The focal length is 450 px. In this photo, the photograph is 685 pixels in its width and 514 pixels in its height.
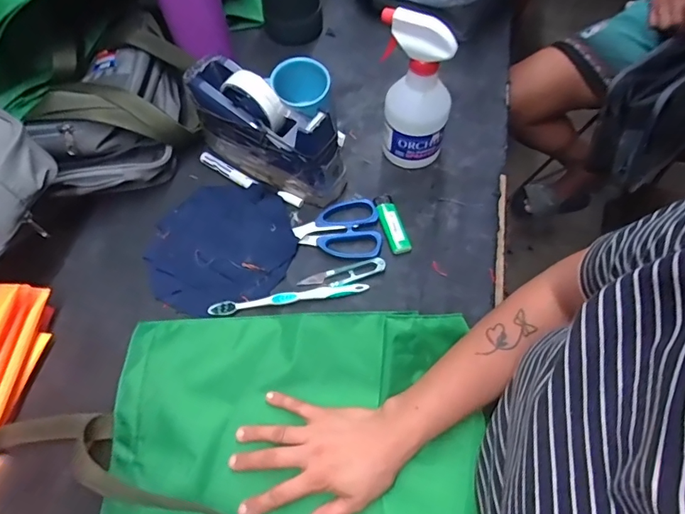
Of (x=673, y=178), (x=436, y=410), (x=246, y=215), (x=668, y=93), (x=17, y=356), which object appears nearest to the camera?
(x=436, y=410)

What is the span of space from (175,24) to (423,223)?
16.15 inches

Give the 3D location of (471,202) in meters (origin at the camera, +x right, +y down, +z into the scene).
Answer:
(0.163, -0.069, 0.570)

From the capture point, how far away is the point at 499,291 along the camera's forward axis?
520 mm

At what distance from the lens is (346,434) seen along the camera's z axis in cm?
42.1

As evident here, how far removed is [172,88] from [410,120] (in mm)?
347

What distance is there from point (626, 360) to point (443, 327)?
0.725 feet

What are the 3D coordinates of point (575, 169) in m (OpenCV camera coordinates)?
(0.618, -0.232, 1.189)

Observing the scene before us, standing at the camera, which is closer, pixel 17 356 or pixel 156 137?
pixel 17 356

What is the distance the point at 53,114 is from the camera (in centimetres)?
53.1

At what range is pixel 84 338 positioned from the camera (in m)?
0.507

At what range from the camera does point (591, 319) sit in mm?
250

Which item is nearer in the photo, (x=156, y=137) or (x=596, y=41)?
(x=156, y=137)

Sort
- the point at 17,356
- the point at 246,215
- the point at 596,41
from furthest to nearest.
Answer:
the point at 596,41 > the point at 246,215 > the point at 17,356

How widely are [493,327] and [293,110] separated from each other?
13.23 inches

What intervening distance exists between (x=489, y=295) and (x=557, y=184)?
92.5 cm

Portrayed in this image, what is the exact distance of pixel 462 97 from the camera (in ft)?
2.140

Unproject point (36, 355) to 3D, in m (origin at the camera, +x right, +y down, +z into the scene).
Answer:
(-0.320, 0.103, 0.469)

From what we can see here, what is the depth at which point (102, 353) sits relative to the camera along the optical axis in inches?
19.85

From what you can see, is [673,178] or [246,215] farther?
[673,178]

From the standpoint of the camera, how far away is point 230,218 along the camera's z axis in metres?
0.564

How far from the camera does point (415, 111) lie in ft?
1.702

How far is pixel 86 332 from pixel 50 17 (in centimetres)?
44.2
